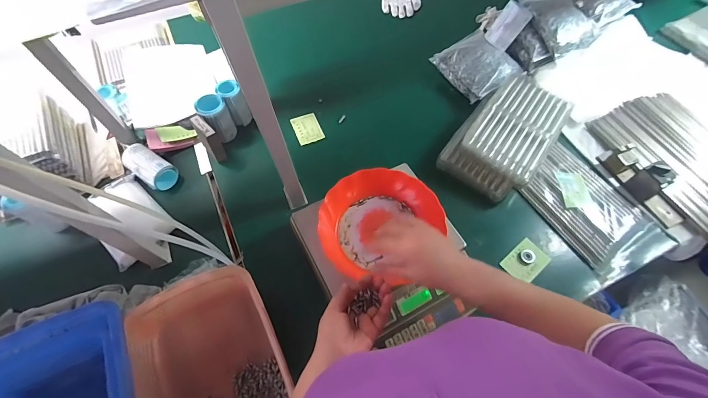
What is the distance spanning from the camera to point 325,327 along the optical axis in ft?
1.39

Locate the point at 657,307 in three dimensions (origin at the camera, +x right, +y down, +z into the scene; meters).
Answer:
(1.164, 0.414, 1.266)

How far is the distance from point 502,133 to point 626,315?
1059mm

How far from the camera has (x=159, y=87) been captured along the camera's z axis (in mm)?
867

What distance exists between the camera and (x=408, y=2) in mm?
1096

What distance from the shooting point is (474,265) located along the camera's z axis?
41.8 centimetres

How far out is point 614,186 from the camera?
767mm

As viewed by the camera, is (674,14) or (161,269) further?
(674,14)

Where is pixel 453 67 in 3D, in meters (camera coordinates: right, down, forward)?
(0.267, -0.353, 0.896)

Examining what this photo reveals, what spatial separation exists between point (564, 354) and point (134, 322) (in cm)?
58.3

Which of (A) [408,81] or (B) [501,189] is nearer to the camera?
(B) [501,189]

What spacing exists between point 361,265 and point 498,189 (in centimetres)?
37.8

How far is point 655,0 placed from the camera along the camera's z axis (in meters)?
1.18

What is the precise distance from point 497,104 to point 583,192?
279 mm

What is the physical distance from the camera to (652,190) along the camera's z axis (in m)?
0.72

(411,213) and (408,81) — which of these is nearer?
(411,213)

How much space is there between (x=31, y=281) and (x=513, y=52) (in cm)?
126.4

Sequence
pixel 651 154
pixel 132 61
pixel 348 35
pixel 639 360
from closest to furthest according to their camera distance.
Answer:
pixel 639 360 < pixel 651 154 < pixel 132 61 < pixel 348 35

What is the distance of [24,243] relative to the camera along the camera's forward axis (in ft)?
2.35

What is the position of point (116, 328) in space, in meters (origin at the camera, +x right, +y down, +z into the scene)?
(-0.364, 0.199, 0.517)

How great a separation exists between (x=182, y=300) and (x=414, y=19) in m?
1.04

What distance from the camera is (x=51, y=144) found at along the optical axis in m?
0.69

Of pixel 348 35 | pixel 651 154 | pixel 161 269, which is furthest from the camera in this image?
pixel 348 35
